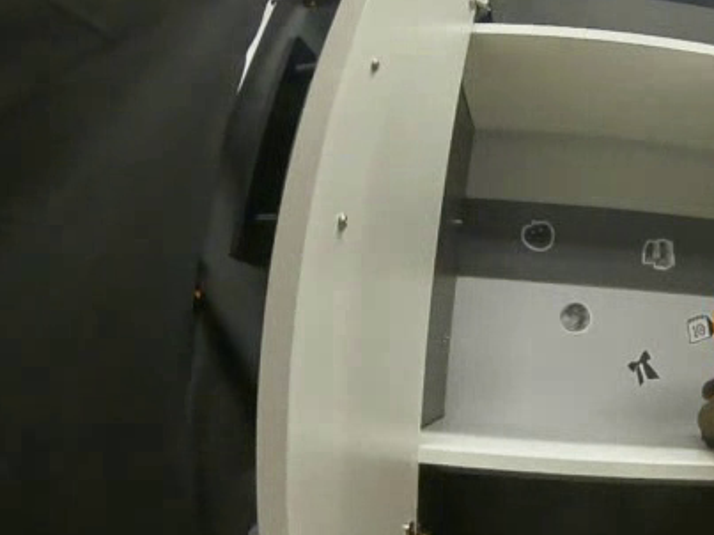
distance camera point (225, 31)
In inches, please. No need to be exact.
Roughly 49 inches.
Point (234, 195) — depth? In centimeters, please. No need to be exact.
The camera is 129 centimeters from point (234, 195).
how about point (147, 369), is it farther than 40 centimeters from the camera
Yep
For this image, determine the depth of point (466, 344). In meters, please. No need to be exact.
The camera is 0.76 meters from point (466, 344).
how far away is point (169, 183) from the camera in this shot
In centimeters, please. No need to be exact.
I'd estimate 114 centimeters.
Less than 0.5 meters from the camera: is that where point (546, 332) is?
Nope
